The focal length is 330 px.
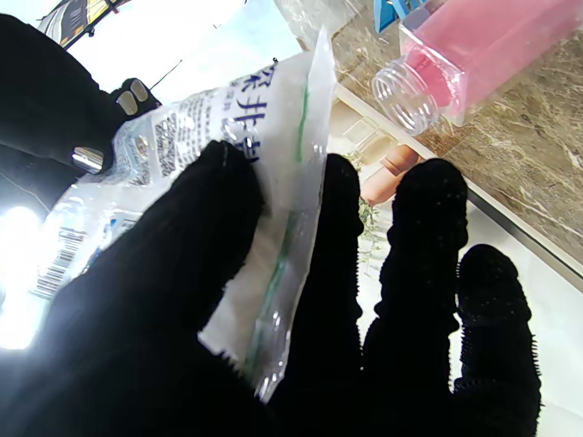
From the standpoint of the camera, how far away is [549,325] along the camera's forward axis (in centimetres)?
48.3

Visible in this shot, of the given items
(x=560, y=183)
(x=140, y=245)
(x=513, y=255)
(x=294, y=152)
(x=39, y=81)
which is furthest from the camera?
(x=513, y=255)

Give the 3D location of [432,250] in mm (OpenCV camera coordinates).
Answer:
(44, 10, 102)

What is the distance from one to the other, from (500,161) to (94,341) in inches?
18.92

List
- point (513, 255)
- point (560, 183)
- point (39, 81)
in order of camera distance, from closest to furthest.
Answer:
point (39, 81) < point (560, 183) < point (513, 255)

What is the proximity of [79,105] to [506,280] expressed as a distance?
23.8cm

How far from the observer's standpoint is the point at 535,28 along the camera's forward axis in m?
0.182

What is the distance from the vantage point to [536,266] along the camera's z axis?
0.525 meters

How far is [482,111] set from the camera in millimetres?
378

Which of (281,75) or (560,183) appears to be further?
(560,183)

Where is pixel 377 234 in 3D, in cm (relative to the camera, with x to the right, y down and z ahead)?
(18.5, 3.5, 70.6)

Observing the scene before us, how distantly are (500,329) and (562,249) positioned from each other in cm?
44.7

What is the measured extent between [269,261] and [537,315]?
575mm

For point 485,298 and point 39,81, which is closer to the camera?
point 485,298

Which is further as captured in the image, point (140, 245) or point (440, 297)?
point (440, 297)

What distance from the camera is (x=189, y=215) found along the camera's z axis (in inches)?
2.84

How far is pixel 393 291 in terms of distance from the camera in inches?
4.12

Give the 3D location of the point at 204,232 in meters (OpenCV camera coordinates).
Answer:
(-0.019, 0.003, 0.072)

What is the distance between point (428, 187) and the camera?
0.332ft

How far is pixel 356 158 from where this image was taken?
2.726ft

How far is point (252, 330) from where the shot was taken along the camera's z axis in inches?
3.66

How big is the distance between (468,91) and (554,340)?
47.4cm
